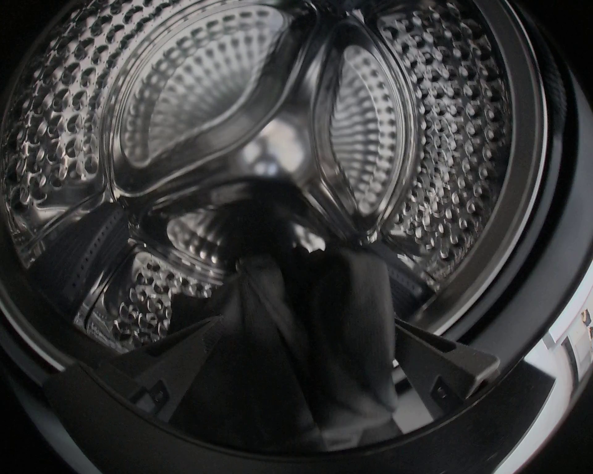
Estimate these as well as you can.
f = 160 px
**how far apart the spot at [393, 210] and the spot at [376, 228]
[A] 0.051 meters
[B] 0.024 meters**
A

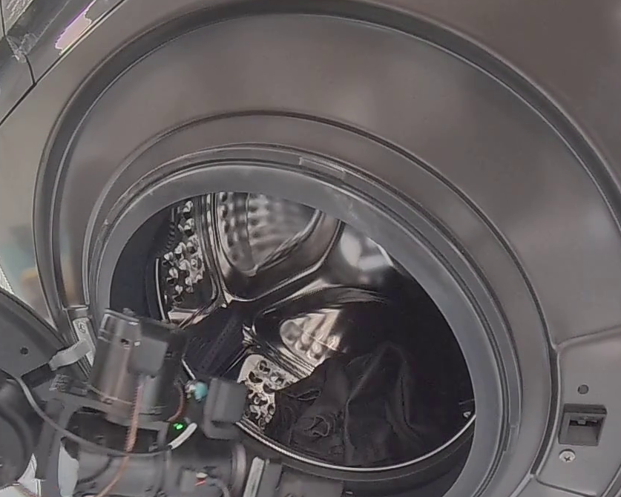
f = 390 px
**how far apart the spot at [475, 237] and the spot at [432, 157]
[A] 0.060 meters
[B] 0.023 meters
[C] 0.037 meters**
C

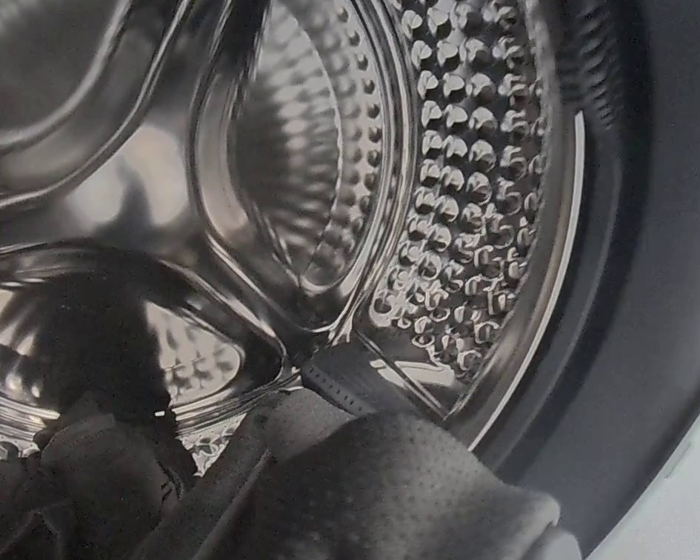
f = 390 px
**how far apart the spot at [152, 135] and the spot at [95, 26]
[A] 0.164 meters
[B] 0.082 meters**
B

